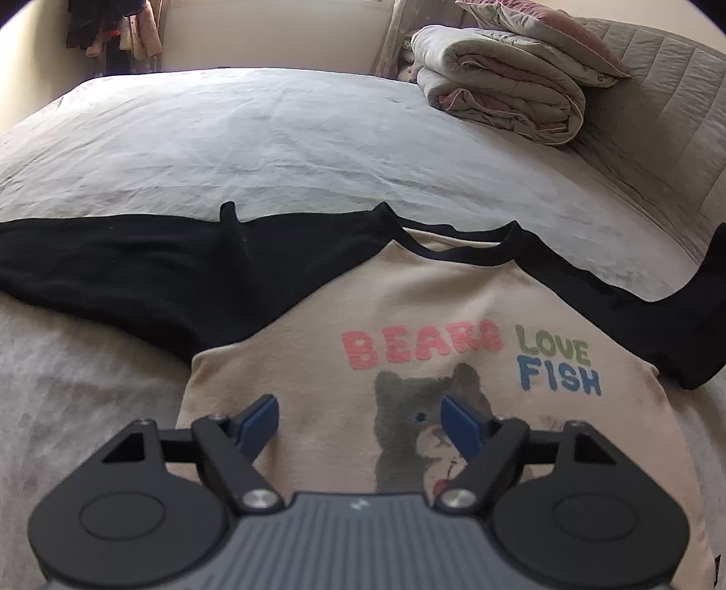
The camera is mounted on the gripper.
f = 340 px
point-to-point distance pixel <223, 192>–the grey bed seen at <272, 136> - 19.1 centimeters
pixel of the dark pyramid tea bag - dark pyramid tea bag not found
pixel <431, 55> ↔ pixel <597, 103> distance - 59.1 centimeters
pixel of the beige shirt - <318, 363>
